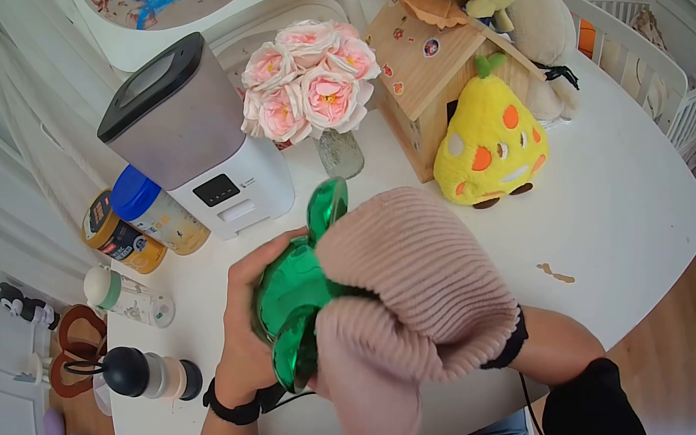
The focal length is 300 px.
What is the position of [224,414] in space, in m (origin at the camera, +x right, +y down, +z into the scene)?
(-0.120, 0.200, 0.238)

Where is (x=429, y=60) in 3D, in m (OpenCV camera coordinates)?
(0.108, -0.200, 0.339)

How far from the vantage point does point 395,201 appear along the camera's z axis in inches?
5.92

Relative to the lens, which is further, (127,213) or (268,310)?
(127,213)

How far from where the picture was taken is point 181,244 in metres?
0.516

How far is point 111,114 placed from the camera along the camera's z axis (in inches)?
11.80

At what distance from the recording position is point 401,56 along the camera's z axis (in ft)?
1.255

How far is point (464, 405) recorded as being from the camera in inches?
12.17

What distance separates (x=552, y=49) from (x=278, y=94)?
1.361 ft

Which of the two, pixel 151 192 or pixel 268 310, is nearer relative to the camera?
pixel 268 310

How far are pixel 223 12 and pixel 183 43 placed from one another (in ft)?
0.429

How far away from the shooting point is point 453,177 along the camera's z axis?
390 mm

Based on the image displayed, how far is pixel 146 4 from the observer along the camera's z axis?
1.138ft

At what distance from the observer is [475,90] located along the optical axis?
1.071ft

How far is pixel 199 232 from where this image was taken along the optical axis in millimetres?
532

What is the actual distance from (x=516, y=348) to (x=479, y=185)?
0.244 metres

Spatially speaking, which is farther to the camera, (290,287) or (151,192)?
(151,192)

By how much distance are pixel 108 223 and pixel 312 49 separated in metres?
0.462

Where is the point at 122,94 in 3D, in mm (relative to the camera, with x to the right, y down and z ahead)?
(-330, -188, 327)

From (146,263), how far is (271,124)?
433 millimetres

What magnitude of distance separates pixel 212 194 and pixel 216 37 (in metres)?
0.300
